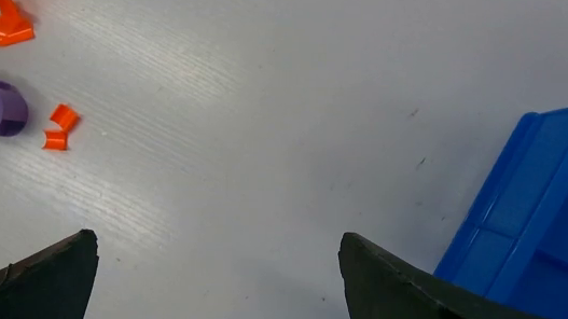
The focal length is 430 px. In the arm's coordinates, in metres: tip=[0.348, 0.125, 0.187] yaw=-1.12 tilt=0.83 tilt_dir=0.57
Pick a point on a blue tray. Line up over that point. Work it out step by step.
Blue tray: at (507, 254)
Where the gripper would land: (257, 201)
Offset right in the picture ≈ 0.144 m
Offset up in the picture ≈ -0.022 m
Picture right, in the arm's axes = (cos(yaw), sin(yaw)) = (cos(-1.12), sin(-1.12)) = (0.436, -0.900)
Picture up, in the arm's axes = (-sin(yaw), cos(yaw)) = (0.900, 0.436)
Move = offset right × picture right + offset up × picture up = 0.144 × (0.436, -0.900) + (-0.022) × (0.900, 0.436) = (0.043, -0.139) m
New position = tip + move = (0.348, 0.125) + (0.043, -0.139) = (0.391, -0.014) m
Length of the move = √(0.043² + (-0.139)²) = 0.145 m
Lined up before moving (within 0.02 m)? 0.145 ≥ 0.02, so no
